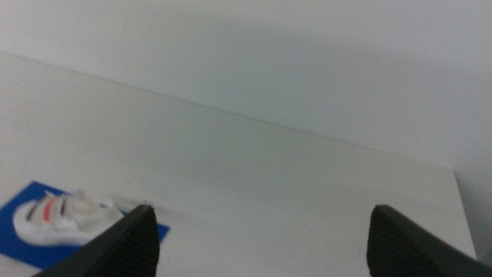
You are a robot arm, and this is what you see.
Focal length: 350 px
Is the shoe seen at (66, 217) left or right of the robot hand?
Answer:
left
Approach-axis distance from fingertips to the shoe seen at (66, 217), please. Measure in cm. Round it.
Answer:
approx. 22cm
